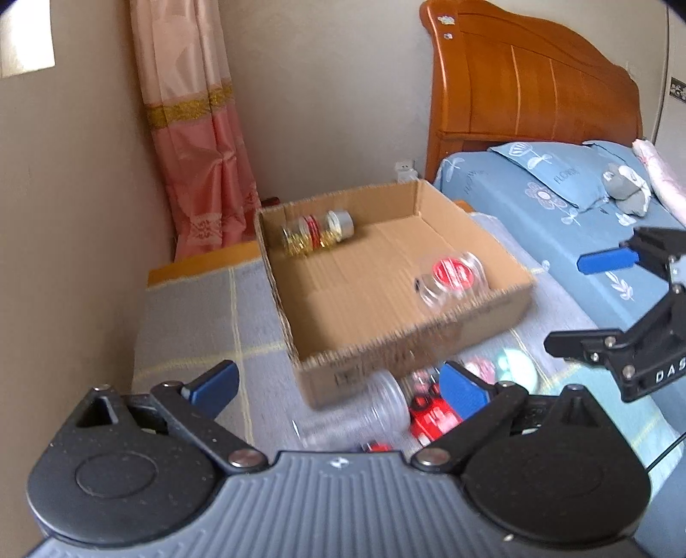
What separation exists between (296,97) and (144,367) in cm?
95.3

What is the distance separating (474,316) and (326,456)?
0.242m

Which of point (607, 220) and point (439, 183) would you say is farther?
point (439, 183)

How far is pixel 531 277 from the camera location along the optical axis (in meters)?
0.281

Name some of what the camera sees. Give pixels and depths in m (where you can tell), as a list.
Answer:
- red lid (454, 275): 0.316 m
- pink curtain (197, 141): 0.643 m
- open cardboard box (493, 318): 0.287 m
- clear jar (355, 416)
- wooden headboard (528, 86): 0.912 m
- silver cap (343, 225): 0.407 m

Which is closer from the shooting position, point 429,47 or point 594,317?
point 594,317

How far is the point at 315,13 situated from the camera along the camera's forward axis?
734 millimetres

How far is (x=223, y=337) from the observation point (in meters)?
0.335

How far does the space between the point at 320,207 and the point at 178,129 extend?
0.463 m

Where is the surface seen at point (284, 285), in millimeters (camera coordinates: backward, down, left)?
(-373, -4, 65)

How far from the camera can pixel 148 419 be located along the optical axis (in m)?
0.081

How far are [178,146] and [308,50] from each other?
0.548 meters

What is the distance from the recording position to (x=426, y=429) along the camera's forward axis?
0.758 feet

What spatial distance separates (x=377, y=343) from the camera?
0.776 feet

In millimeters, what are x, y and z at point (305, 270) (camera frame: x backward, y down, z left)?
(-391, -22, 42)

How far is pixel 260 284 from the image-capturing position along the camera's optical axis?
395 mm

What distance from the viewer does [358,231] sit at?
1.482 feet

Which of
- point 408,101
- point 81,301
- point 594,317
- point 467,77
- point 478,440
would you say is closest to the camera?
point 478,440
